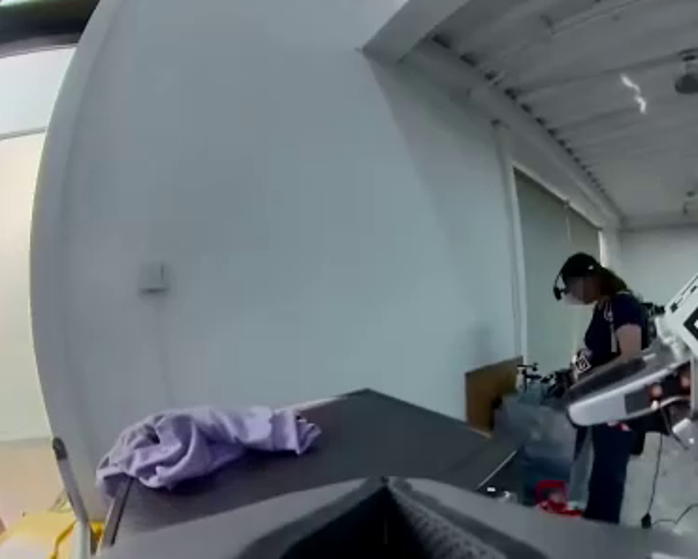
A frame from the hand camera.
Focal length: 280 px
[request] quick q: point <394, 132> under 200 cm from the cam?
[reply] yes
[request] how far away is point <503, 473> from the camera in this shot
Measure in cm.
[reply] 29.5 cm
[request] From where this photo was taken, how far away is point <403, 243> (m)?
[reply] 1.243 m
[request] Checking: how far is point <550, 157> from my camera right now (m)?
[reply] 2.232 m
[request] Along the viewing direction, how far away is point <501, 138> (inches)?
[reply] 73.0 in
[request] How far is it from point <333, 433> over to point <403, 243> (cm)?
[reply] 92.3 cm
